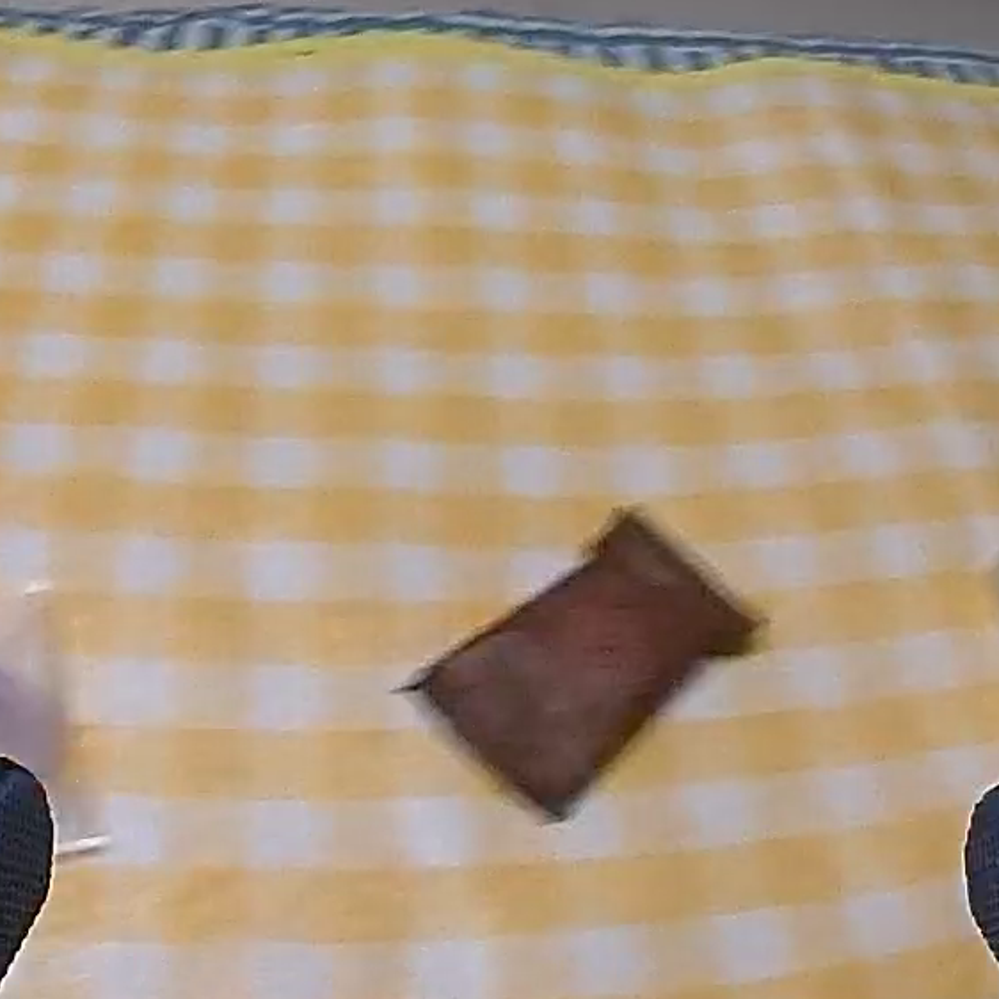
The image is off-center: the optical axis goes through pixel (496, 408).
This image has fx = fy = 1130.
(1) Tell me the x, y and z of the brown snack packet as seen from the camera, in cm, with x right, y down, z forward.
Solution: [2.5, 5.7, 28.0]
